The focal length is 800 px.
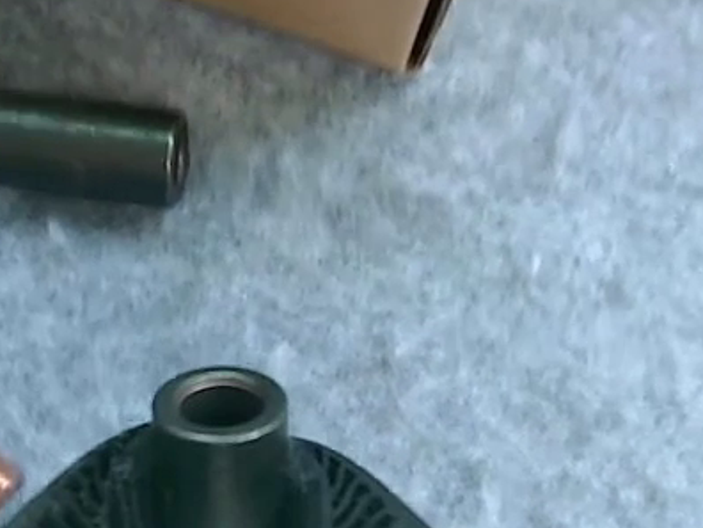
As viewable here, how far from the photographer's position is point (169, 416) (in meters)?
0.104

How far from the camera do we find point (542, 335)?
153 millimetres

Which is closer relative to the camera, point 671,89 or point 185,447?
point 185,447

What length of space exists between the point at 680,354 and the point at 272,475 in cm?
8.8

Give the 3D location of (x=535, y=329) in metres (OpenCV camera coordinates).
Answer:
(0.035, 0.013, 0.153)

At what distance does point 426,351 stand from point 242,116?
0.191 feet

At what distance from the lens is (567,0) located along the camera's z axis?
16.9 centimetres

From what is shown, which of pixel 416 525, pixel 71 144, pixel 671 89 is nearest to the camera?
pixel 416 525

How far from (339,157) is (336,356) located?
3.9 cm

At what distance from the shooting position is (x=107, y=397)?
0.145m

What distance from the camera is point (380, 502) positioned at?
0.105 meters

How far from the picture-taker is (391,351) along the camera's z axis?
0.493 feet

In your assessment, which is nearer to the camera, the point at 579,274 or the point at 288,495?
the point at 288,495

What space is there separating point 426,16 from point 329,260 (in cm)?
4.7

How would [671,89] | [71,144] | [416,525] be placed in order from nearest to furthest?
[416,525] < [71,144] < [671,89]

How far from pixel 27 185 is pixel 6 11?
0.039 m

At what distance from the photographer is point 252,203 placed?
0.507 ft

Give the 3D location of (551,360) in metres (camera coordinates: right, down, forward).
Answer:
(0.038, 0.018, 0.152)

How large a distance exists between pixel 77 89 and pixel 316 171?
4.9 cm

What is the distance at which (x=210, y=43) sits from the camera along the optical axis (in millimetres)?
161

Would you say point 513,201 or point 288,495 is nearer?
point 288,495

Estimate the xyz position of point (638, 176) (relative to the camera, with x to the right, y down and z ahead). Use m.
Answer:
(0.056, -0.017, 0.162)

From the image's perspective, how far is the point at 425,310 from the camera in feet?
0.501
